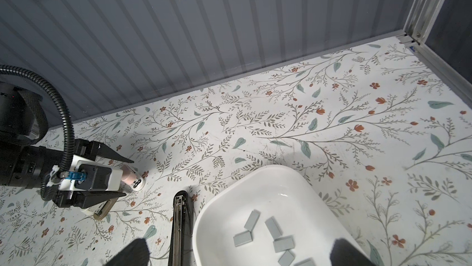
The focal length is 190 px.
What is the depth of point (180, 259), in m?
0.269
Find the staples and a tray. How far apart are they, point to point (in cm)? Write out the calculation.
Staples: pixel (284, 244), depth: about 26.0 cm
Tray: pixel (272, 168), depth: about 26.4 cm
Difference across the image: about 9.9 cm
Depth difference = 26.4 - 26.0 = 0.4 cm
Straight-line distance = sqrt(difference across the image^2 + depth difference^2) = sqrt(9.9^2 + 0.4^2) = 9.9 cm
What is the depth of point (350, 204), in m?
0.272
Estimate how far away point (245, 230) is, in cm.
28.8
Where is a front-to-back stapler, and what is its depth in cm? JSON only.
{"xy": [177, 233], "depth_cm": 29.1}
